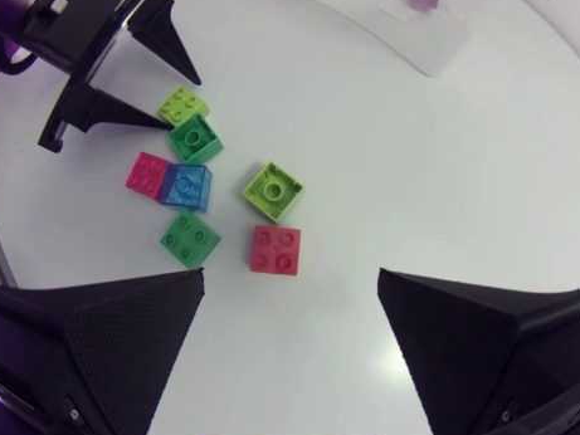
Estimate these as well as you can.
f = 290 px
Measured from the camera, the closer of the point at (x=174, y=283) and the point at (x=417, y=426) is the point at (x=174, y=283).
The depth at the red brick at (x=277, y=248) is 19.0 centimeters.
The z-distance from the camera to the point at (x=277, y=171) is 20.1 centimeters.
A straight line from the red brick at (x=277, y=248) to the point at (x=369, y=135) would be 12.1 centimeters long.
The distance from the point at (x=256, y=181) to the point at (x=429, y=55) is 22.9 centimeters.
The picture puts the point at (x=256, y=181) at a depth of 19.8 centimeters.
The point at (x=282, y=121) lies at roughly 22.8 centimeters from the camera.
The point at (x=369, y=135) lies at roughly 22.6 centimeters from the camera.
